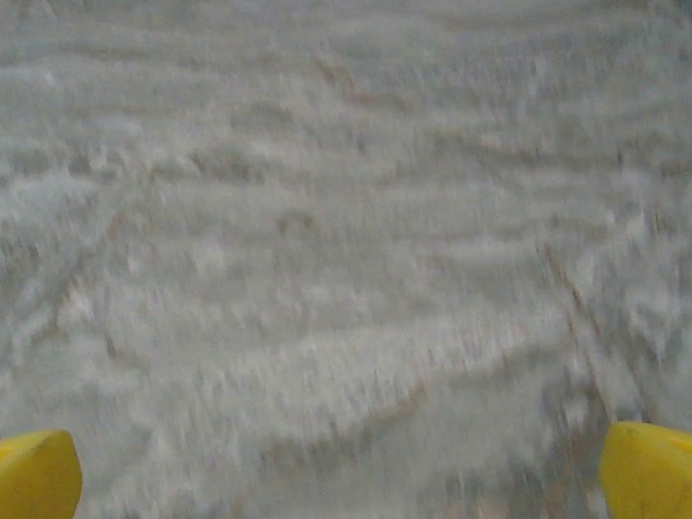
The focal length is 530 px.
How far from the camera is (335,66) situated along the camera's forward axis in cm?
28.4

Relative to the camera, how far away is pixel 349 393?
164 millimetres

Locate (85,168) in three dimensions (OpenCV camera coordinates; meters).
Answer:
(-0.120, -0.042, 0.239)

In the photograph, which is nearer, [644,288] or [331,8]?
[644,288]

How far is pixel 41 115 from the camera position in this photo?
0.267m

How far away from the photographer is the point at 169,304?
188 mm

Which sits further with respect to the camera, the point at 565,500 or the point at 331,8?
the point at 331,8

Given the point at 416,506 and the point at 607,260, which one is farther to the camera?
the point at 607,260

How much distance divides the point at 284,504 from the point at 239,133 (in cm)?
16.9

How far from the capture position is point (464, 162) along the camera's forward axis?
22.9 cm

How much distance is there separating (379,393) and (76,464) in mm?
91

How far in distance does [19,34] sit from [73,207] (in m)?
0.184

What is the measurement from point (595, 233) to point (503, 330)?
60mm

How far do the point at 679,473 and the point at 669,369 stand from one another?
0.102 meters

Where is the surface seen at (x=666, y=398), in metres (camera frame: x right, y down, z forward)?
(0.095, 0.041, 0.158)

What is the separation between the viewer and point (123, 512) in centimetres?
14.4

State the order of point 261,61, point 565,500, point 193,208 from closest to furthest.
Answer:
point 565,500 → point 193,208 → point 261,61

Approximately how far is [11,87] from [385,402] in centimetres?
27.4

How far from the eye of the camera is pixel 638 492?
0.086 m

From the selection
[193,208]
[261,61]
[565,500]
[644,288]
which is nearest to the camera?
[565,500]

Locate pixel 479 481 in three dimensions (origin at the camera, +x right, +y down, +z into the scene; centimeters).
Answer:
(3.6, 6.1, 14.5)

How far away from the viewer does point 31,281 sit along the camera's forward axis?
0.198 metres

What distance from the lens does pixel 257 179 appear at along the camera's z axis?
0.229 metres
